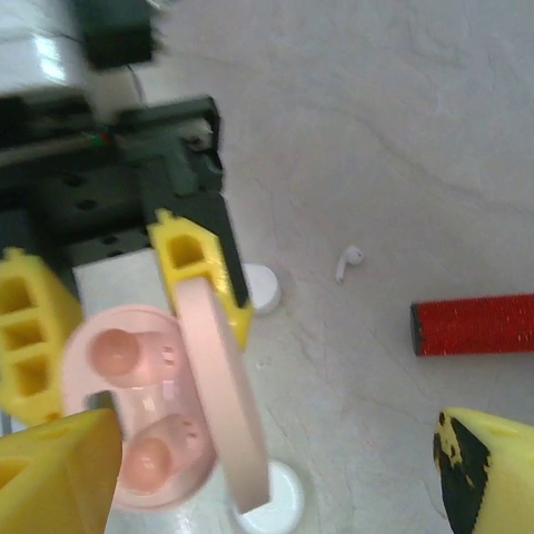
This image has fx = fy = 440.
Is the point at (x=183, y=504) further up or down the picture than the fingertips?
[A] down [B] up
[A]

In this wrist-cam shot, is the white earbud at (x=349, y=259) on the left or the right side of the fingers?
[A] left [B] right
[B]

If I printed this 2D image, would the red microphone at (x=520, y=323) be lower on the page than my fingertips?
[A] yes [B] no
[B]

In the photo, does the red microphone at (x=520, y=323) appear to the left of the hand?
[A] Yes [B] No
[B]

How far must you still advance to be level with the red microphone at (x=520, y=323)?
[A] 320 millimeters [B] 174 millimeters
[B]

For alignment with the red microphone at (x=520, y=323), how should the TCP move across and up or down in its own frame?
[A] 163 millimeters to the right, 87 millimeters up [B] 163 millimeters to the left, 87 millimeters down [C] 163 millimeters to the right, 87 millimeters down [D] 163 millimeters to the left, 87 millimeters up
[C]

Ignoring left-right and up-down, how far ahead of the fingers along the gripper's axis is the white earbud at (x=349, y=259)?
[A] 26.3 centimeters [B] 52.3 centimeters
[A]

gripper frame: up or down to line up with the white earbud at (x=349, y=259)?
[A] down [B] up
[A]

